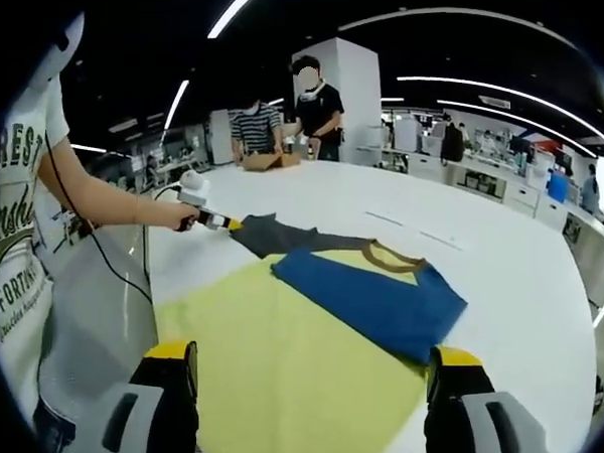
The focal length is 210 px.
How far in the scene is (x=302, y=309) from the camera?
0.908ft

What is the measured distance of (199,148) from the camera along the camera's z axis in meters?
5.004

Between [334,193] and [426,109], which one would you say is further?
[426,109]

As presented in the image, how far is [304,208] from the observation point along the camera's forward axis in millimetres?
646

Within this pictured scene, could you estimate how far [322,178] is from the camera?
97.2 centimetres

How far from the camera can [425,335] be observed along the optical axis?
0.211 m

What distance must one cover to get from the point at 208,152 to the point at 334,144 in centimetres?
466.6

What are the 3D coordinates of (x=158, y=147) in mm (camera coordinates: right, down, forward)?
(-3777, -2179, 4433)

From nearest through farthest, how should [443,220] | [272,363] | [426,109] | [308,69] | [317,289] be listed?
[272,363] → [317,289] → [443,220] → [308,69] → [426,109]

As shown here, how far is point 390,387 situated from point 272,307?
0.192 metres

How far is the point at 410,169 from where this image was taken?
2.115 m

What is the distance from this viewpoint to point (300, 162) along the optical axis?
4.667ft

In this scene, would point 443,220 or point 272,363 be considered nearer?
point 272,363

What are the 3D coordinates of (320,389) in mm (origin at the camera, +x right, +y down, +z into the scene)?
(18, 166, 172)

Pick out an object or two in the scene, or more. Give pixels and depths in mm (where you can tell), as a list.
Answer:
- yellow garment (291, 368): 199 mm
- white table (502, 258)
- dark cloth (271, 235): 498 mm

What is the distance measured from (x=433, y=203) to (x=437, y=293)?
46.2 centimetres

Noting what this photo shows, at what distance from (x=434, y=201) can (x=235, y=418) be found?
79.1cm

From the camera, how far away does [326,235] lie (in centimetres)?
48.5
